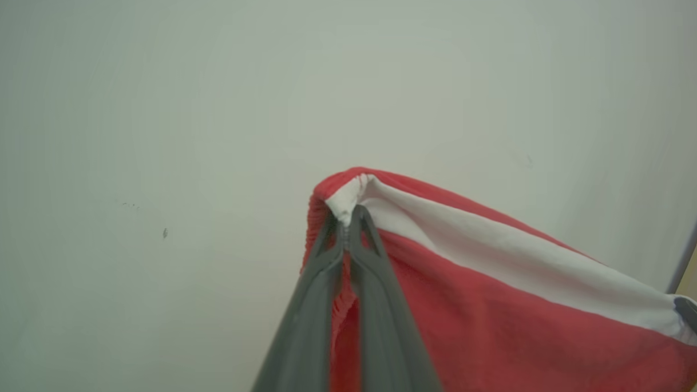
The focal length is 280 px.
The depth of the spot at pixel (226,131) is 292 mm.
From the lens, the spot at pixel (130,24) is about 245 mm away.
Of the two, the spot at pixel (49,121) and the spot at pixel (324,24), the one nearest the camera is the spot at pixel (49,121).
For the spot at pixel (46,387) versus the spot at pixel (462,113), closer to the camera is the spot at pixel (46,387).
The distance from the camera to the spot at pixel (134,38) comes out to 248 mm.
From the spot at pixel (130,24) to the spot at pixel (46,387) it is 365 mm.
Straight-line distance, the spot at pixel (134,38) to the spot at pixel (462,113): 426 mm.
